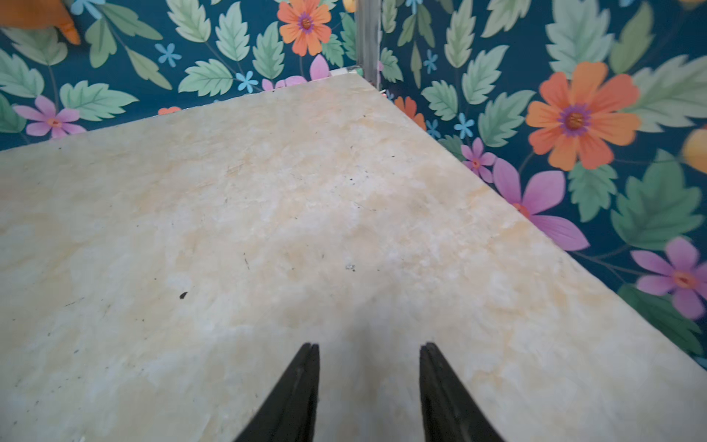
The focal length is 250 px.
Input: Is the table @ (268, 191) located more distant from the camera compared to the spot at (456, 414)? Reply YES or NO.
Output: YES.
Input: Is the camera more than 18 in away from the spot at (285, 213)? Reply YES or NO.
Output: NO.
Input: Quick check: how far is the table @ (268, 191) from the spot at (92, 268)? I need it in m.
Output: 0.155
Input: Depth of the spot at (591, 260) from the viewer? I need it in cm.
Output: 24.6
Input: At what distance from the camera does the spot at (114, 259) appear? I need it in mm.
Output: 214
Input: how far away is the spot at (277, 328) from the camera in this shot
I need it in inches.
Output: 6.9
